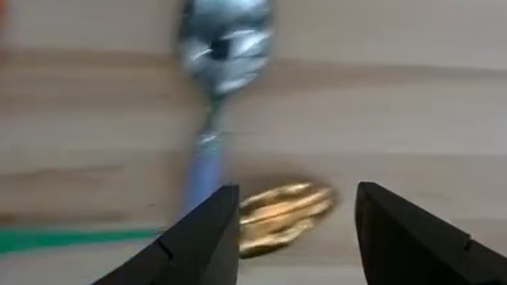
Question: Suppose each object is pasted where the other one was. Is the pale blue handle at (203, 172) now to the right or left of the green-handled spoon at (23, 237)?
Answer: left

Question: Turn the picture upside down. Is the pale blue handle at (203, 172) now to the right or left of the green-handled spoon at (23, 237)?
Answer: left

